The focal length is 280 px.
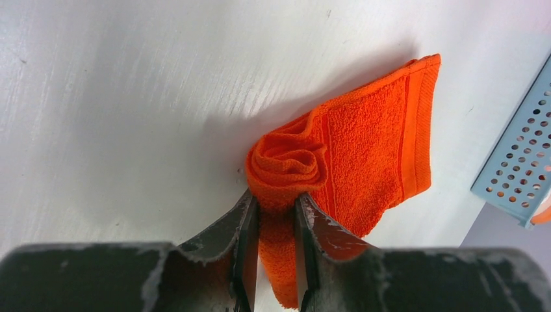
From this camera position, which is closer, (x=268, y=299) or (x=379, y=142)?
(x=379, y=142)

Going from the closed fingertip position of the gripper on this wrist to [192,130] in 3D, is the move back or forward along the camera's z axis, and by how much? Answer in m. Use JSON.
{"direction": "back", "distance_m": 0.030}

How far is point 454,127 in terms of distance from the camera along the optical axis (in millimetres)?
304

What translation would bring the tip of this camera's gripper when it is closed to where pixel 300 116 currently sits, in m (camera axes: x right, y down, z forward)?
(0.013, -0.041, 0.005)

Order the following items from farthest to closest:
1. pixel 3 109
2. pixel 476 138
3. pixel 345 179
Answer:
pixel 476 138 > pixel 345 179 > pixel 3 109

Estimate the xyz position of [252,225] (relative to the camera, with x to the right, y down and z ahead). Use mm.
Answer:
(-10, 24, 100)

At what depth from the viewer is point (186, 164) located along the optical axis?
12.4cm

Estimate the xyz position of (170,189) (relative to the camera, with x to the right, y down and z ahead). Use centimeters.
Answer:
(-4.9, 1.4, 12.4)

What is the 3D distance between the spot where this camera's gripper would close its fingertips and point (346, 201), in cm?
6.4

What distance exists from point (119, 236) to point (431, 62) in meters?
0.203

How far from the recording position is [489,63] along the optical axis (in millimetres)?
294

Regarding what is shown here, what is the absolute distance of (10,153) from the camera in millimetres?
85

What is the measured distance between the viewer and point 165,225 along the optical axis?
5.12 inches

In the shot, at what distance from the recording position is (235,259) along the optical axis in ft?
0.199

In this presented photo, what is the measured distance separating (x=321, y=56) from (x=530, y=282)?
0.439ft

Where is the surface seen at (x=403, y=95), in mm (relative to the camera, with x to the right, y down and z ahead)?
(82, -40, 185)

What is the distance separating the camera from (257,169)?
13.3 cm

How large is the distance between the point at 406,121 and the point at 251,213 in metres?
0.146

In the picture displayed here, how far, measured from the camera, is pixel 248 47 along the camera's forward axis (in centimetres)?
12.0

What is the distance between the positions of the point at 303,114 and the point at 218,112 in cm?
5.0

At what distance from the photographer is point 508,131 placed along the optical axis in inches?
17.10

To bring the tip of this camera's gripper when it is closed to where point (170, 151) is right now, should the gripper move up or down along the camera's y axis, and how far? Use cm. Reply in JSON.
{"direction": "up", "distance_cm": 2.1}

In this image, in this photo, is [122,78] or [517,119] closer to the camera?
[122,78]

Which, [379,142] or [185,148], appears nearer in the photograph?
[185,148]

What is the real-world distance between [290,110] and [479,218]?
683 millimetres

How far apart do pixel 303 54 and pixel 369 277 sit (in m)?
0.123

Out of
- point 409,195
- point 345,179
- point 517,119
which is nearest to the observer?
point 345,179
